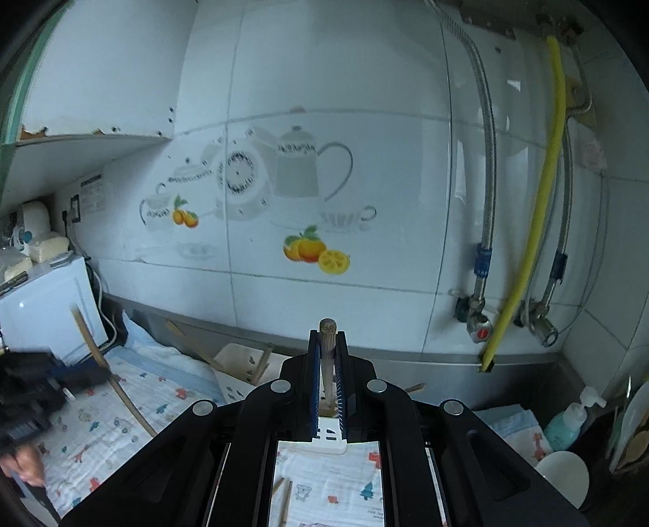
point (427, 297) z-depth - 0.350 metres
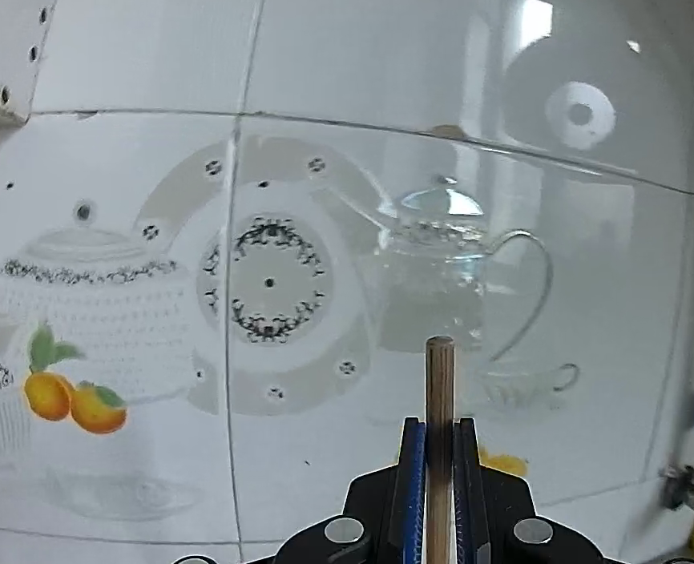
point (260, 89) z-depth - 0.247 metres
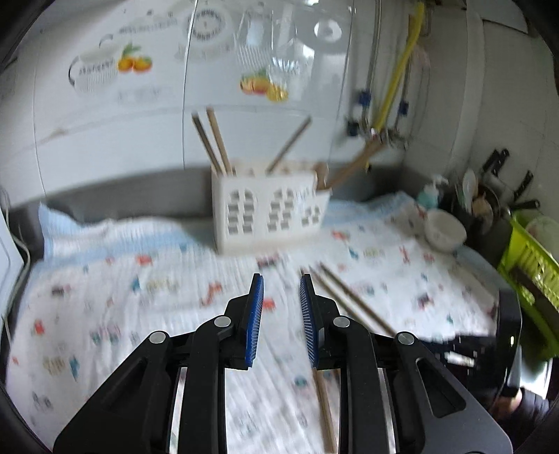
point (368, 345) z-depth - 0.062 metres
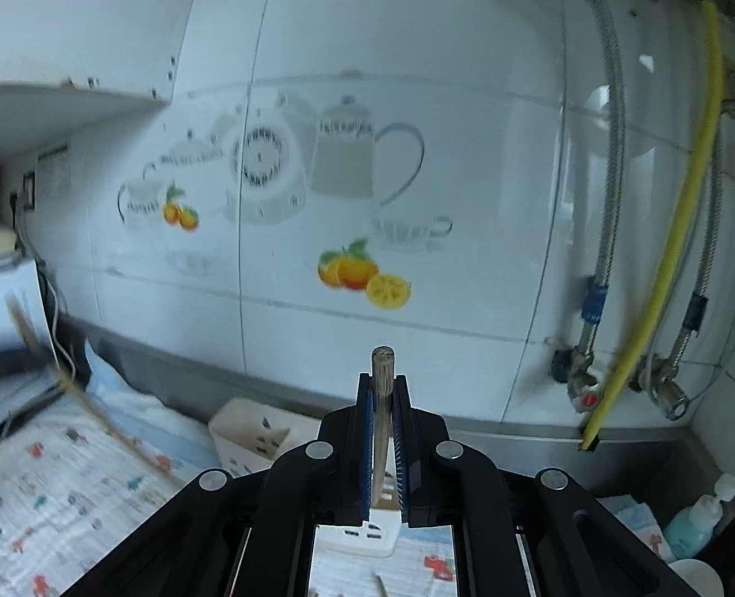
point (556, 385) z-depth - 0.344 metres
